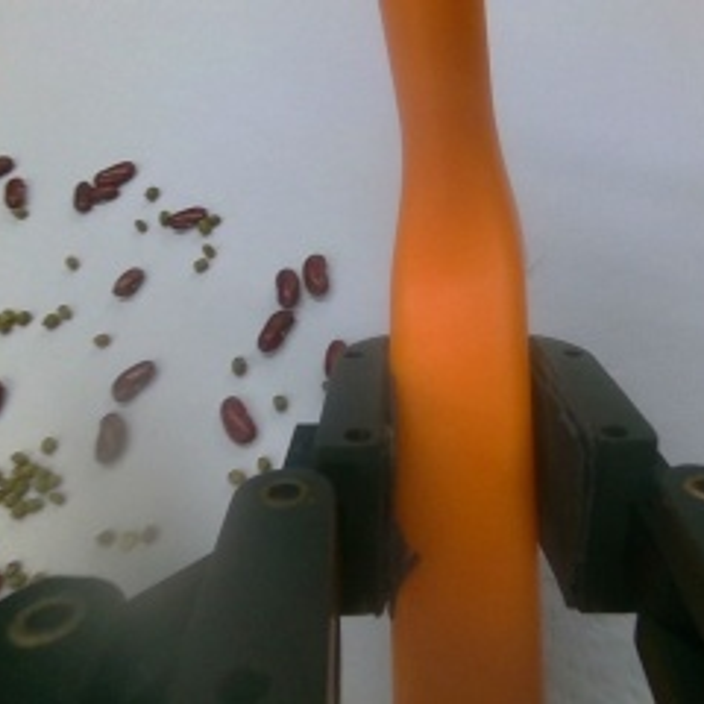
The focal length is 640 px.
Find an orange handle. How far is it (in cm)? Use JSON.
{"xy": [464, 503], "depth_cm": 8.7}
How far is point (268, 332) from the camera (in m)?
0.21
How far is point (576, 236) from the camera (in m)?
0.21
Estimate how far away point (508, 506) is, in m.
0.09
